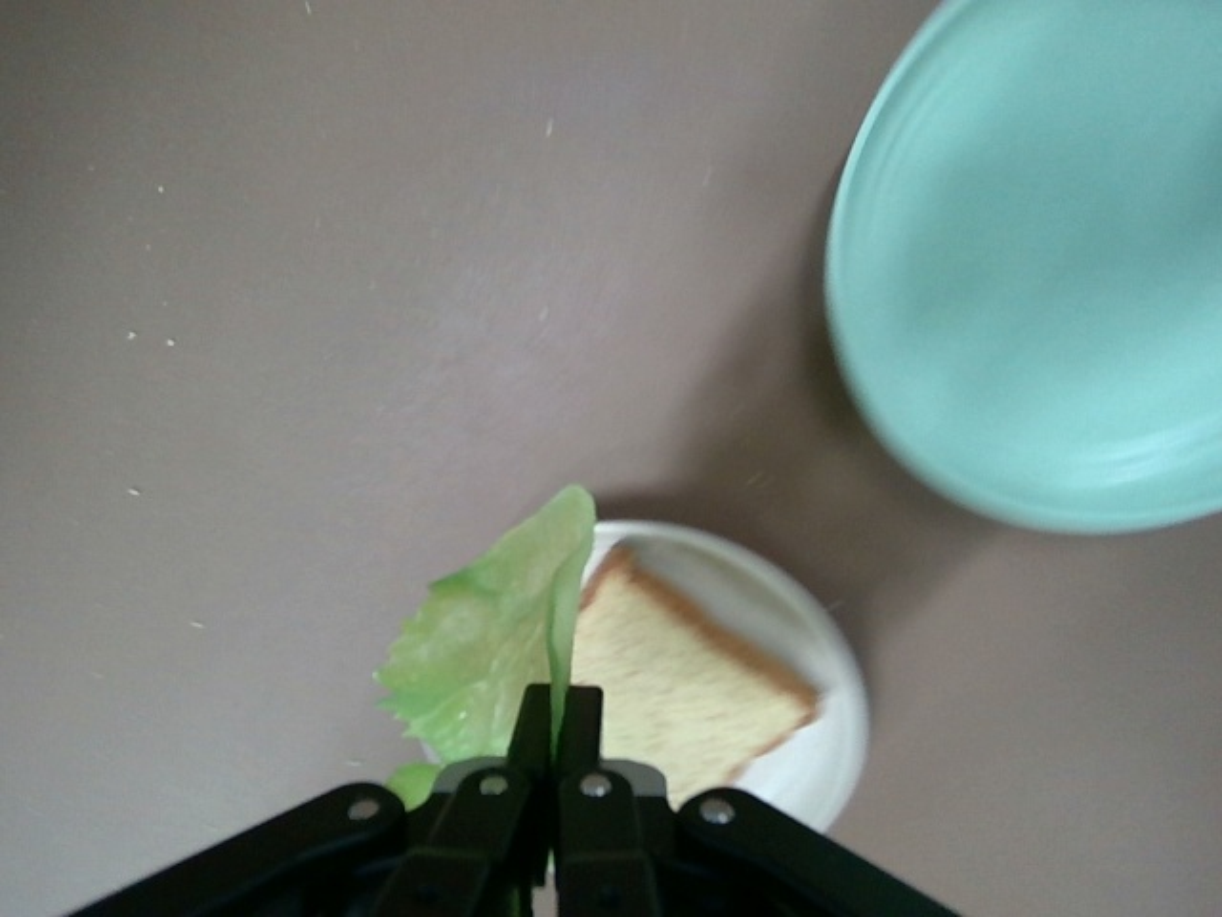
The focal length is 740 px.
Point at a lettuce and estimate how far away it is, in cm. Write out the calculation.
Pixel: (493, 625)
Endpoints: (418, 609), (573, 635)
Size in pixels = √((573 - 418)² + (635 - 609)²) = 157 px
Real size ≈ 3.3 cm
Distance = focal length × real size / size in pixels = 740 × 3.3 / 157 = 15.6 cm
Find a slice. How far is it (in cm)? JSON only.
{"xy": [697, 702], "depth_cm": 32.5}
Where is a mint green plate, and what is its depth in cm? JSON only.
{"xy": [1024, 243], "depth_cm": 25.8}
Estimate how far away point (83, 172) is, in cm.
30.9
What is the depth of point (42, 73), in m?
0.298
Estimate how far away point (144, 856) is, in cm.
45.2
